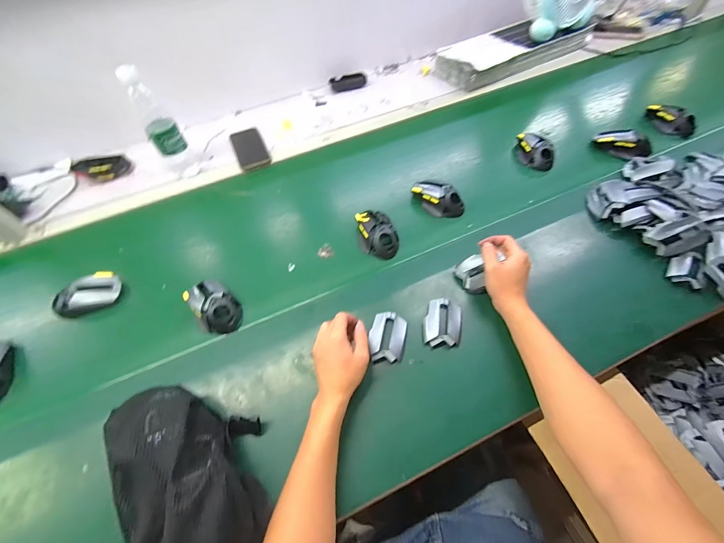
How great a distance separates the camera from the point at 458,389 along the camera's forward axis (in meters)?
0.46

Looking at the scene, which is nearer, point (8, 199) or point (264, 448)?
point (264, 448)

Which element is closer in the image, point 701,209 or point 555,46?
point 701,209

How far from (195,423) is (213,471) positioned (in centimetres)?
7.9

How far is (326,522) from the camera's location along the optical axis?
1.164 feet

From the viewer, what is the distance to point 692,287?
50.3 centimetres

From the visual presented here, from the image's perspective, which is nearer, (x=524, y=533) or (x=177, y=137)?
(x=524, y=533)

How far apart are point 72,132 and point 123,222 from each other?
0.903 ft

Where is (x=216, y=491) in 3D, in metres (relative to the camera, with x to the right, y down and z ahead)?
(-0.161, 0.242, 0.344)

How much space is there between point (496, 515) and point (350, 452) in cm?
25.4

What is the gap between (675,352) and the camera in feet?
2.08

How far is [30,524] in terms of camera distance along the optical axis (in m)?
0.39

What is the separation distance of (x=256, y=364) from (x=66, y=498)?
27.9cm

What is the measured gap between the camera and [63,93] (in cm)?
79.4

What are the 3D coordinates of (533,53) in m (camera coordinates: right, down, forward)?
(0.465, -0.593, 0.850)

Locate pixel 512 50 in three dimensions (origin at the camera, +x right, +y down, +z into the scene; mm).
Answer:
(410, -602, 852)

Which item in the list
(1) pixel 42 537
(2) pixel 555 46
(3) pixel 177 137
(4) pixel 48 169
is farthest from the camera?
(2) pixel 555 46

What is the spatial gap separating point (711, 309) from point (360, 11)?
115.3 cm

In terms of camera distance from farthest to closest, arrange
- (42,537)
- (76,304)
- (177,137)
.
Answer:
(177,137) > (76,304) > (42,537)

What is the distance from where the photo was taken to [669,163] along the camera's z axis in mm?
587

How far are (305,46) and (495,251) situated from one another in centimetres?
97.9

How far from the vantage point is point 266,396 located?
0.47 meters

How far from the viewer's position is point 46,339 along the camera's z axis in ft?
1.74
